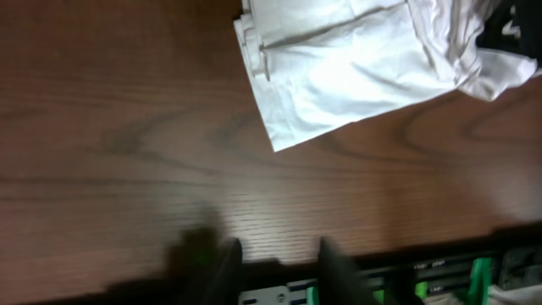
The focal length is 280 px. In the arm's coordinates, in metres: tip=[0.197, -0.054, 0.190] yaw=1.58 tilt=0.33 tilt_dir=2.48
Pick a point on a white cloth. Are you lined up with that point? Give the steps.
White cloth: at (395, 55)
Going straight down, the gripper lands at: (232, 147)
Error right in the image ~ 0.167 m
Error up in the image ~ 0.096 m
Image right, in the arm's axes = (cos(yaw), sin(yaw)) = (cos(1.58), sin(1.58)) = (-0.009, 1.000)
Image up, in the arm's axes = (-sin(yaw), cos(yaw)) = (-1.000, -0.009)
Move = error right * image right + error up * image up = 0.167 * (-0.009, 1.000) + 0.096 * (-1.000, -0.009) = (-0.098, 0.166) m
New position = tip + move = (0.197, -0.054) + (-0.098, 0.166) = (0.099, 0.112) m
Distance to move = sqrt((-0.098)**2 + 0.166**2) = 0.193 m
Lined up (within 0.02 m)? 0.193 >= 0.02, so no
